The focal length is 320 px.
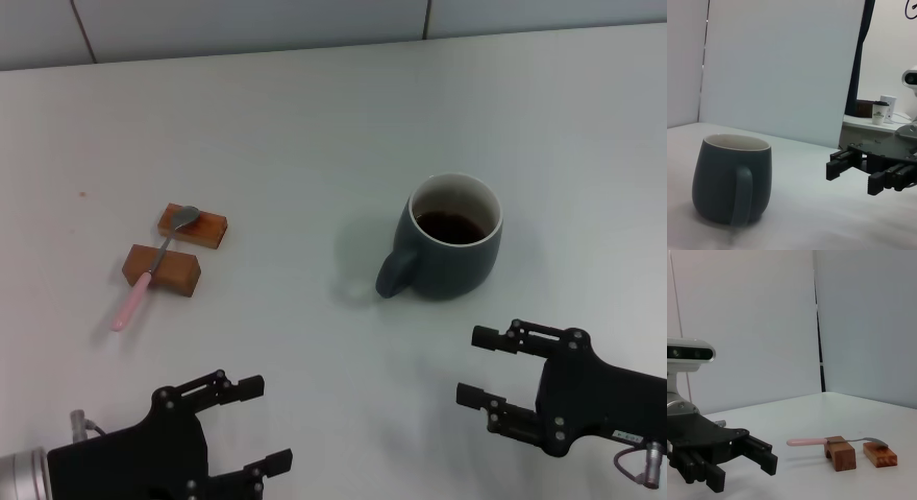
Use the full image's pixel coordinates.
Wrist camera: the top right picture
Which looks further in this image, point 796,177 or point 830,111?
point 830,111

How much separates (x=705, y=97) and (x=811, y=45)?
13.87 inches

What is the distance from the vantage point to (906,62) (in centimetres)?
192.5

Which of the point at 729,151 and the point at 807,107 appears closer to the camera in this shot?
the point at 729,151

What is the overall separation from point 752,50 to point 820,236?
2.059 feet

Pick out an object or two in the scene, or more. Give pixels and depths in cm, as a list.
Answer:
- paper cup (879, 111): 193.2 cm

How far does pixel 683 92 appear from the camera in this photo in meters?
0.859

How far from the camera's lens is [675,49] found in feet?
2.596

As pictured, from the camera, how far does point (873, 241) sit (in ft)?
1.371

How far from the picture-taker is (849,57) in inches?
33.58

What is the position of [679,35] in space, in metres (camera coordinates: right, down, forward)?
(-0.282, -0.225, 0.797)

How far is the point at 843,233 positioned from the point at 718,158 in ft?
0.633

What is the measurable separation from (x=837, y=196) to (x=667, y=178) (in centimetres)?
28.0

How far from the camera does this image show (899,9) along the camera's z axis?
1887 millimetres

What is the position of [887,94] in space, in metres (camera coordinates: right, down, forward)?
(0.601, -0.191, 2.003)

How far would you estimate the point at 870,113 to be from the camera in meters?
2.066

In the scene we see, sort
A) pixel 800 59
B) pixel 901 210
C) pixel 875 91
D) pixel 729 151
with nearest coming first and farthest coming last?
pixel 729 151 → pixel 901 210 → pixel 800 59 → pixel 875 91

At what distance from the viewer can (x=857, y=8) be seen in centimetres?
83.1
